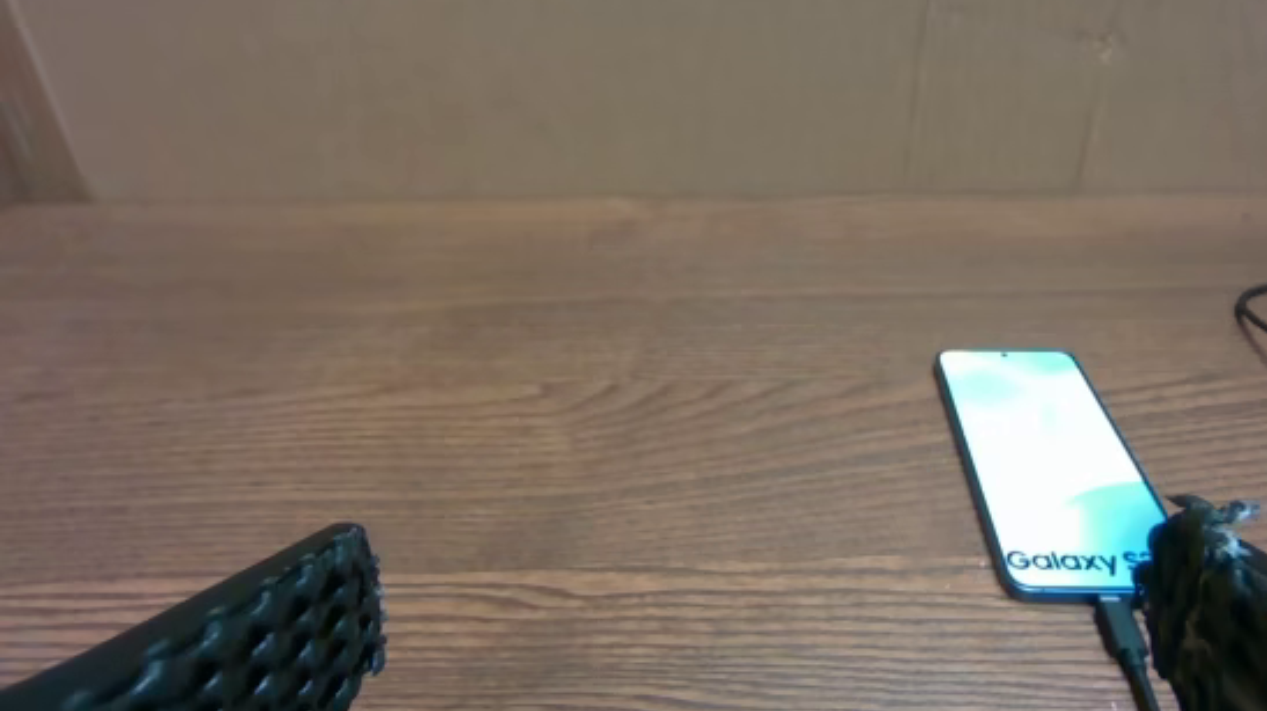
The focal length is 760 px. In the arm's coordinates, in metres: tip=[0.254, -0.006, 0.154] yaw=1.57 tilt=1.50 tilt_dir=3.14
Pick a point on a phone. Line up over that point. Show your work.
Phone: at (1057, 480)
Spot straight below the gripper: below the image
Gap right in the image ≈ 0.140 m
Gap up in the image ≈ 0.178 m
Image right, in the arm's axes = (cos(yaw), sin(yaw)) = (cos(1.57), sin(1.57)) = (0.001, 1.000)
Image up, in the arm's axes = (-sin(yaw), cos(yaw)) = (-1.000, 0.001)
Move = gap right × image right + gap up × image up = 0.140 × (0.001, 1.000) + 0.178 × (-1.000, 0.001) = (-0.178, 0.140) m
New position = tip + move = (0.254, -0.006) + (-0.178, 0.140) = (0.076, 0.134) m
Distance to move = √((-0.178)² + 0.140²) = 0.226 m
Lined up already (within 0.02 m)? 0.226 ≥ 0.02, so no
